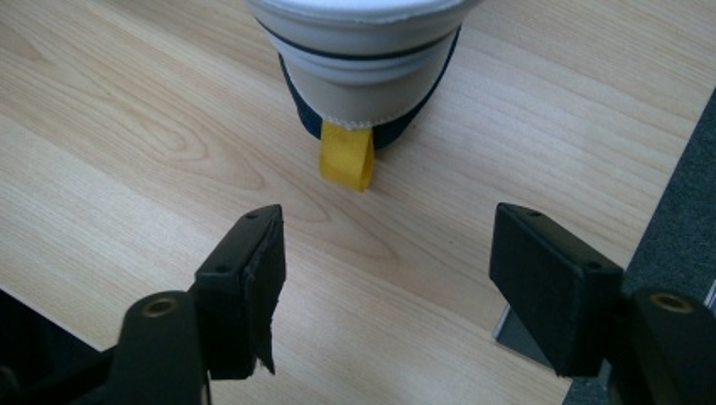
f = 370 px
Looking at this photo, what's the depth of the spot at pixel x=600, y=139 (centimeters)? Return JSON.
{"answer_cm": 18.7}
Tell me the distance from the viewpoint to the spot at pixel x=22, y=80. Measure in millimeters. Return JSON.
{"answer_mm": 215}
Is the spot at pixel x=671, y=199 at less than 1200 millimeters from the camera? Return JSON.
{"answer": true}
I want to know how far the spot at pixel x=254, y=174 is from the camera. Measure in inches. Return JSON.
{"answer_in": 7.8}
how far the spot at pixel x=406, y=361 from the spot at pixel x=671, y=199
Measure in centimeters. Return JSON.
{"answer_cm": 89.4}
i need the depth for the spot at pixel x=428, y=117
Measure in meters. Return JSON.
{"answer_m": 0.195}
